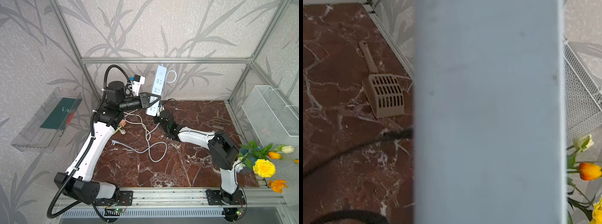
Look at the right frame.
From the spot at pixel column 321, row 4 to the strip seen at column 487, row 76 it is 78.4 cm.
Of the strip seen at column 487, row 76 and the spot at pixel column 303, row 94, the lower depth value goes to the strip seen at column 487, row 76.
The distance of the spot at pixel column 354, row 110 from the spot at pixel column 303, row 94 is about 10.0 cm.
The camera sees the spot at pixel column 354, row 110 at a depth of 66.3 cm.
